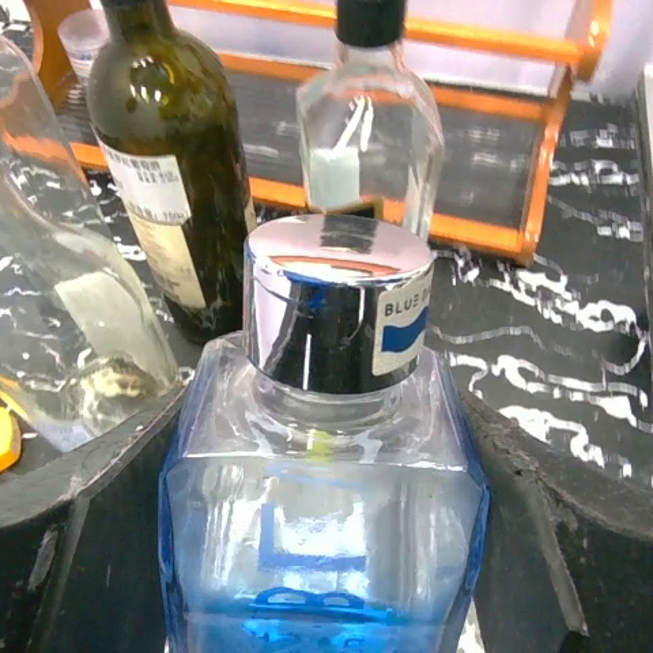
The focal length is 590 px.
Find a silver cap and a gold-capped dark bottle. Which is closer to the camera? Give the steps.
Silver cap: at (336, 291), depth ~ 9.5 cm
Gold-capped dark bottle: at (161, 98), depth ~ 27.4 cm
Comparison: 9.5 < 27.4
Closer to the camera: silver cap
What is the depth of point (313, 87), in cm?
27.0
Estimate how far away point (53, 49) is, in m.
0.555
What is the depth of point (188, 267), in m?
0.356
